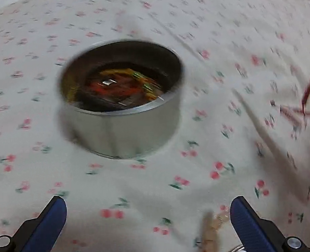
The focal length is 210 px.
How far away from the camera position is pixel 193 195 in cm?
13.4

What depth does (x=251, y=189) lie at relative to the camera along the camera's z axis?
14.0cm

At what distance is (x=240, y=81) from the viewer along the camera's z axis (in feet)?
0.654

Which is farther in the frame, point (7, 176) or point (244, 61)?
point (244, 61)

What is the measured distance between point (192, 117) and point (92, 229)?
0.398 feet

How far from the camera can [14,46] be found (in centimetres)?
23.3

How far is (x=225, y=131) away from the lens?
0.528 ft

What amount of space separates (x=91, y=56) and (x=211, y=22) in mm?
196

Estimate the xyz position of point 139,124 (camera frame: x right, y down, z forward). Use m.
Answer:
(-0.010, -0.001, 0.133)

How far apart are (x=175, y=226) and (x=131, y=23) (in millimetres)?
257

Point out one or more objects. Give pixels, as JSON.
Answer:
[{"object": "round metal tin", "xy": [121, 103]}]

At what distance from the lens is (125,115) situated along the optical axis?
124 millimetres

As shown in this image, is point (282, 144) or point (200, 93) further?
point (200, 93)

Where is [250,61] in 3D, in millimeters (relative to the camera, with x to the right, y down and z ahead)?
(111, -76, 215)

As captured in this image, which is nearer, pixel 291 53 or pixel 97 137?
pixel 97 137

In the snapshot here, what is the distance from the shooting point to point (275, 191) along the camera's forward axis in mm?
139

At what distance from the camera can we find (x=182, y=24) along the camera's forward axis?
0.866 feet

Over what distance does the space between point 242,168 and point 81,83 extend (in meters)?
0.146
